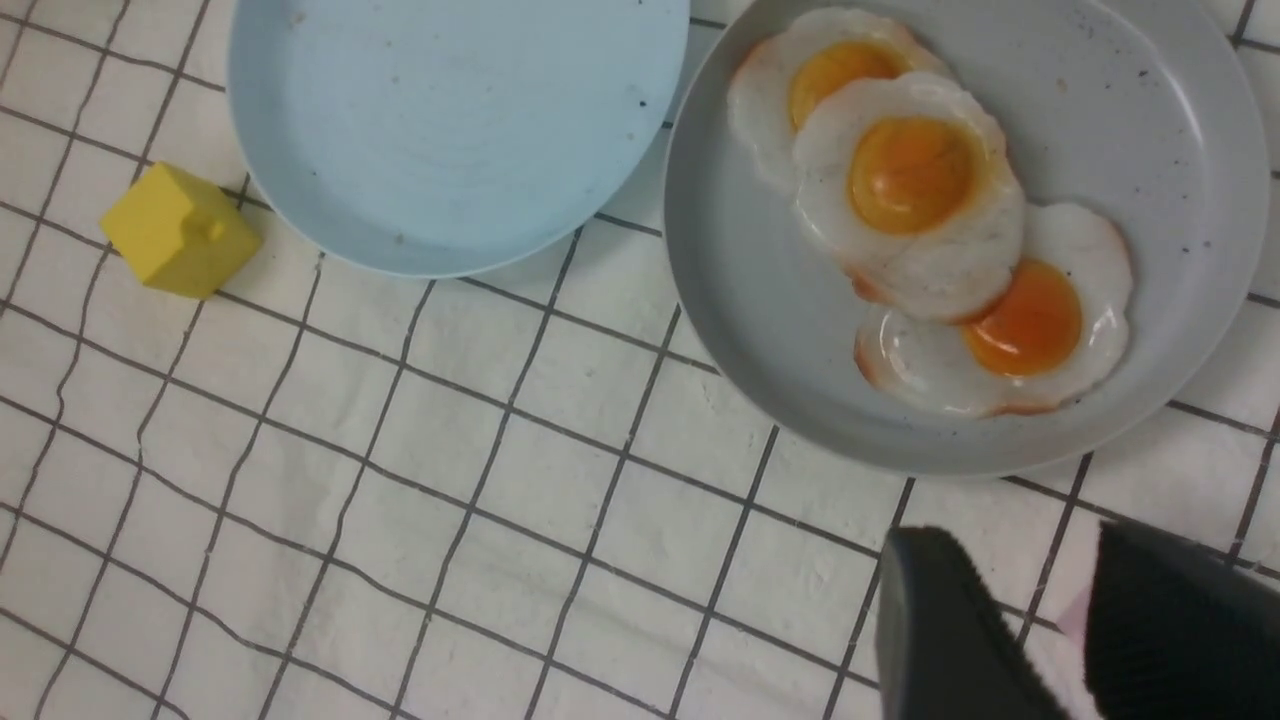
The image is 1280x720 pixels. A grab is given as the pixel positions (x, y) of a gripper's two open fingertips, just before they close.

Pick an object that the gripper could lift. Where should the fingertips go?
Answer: [[195, 315], [225, 165]]

